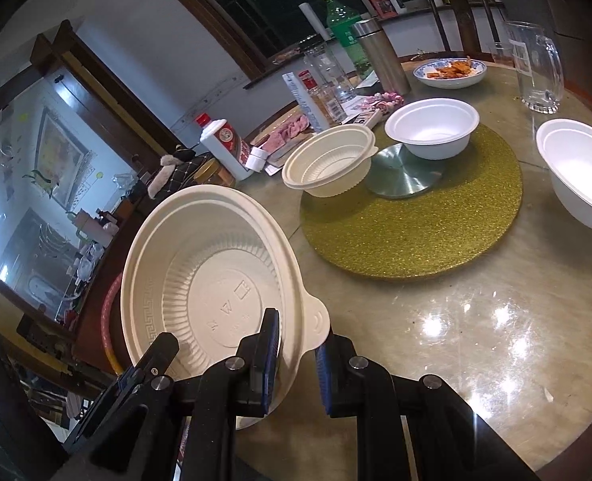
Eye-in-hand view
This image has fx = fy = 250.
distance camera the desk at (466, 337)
Approximately 0.172 meters.
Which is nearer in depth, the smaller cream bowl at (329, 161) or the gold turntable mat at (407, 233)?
The gold turntable mat, it seems.
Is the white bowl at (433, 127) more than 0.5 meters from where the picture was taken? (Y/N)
N.
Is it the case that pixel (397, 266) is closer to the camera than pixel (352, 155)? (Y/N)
Y.
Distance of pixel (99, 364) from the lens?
Its depth is about 0.778 meters.
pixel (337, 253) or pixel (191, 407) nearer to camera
It's pixel (191, 407).
